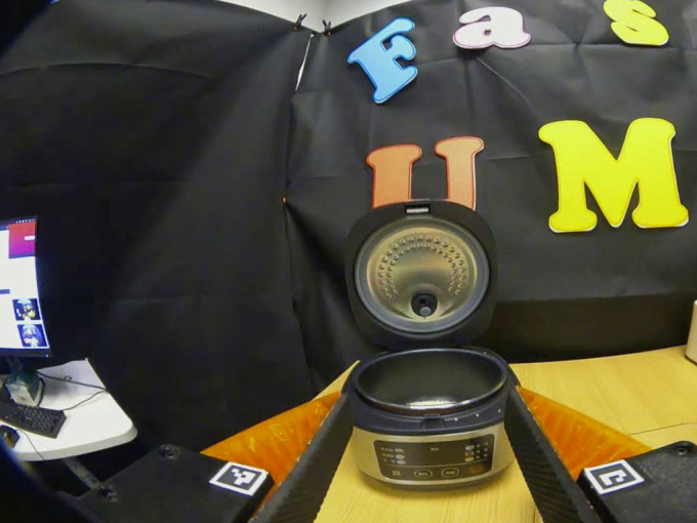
Query: By how much does the camera's distance to the point at <249, 290> exceed its distance to the rice cooker at <429, 414>? Tell me briefly.
Result: Approximately 60.5 cm.
Query: What is the depth value of the point at <385, 255>? Tell me briefly.
Result: It's 45.5 cm away.
Query: Could you estimate how far the point at <423, 282> is from the camera? Tell me briefly.
Result: 45.8 cm from the camera.
Query: Measure the straight-line distance from the rice cooker at <429, 414> to the point at <349, 160>. Tell me briefly.
Result: It comes to 77.2 cm.
Query: If I'm looking through this camera, how far away is the point at <664, 224>? Tell me briefly.
Result: I'd say 41.7 cm.
Query: Give the depth of the point at <324, 97> relative to the camera. Tell me briefly.
Result: Maybe 93.1 cm.
Query: How far away does the point at <349, 160> sit from the point where this was shot? Tell me briefly.
Result: Maybe 87.0 cm.
Query: How much distance separates the camera from the point at <177, 287>? Tell me briefly.
Result: The point at <177, 287> sits about 76.5 cm away.
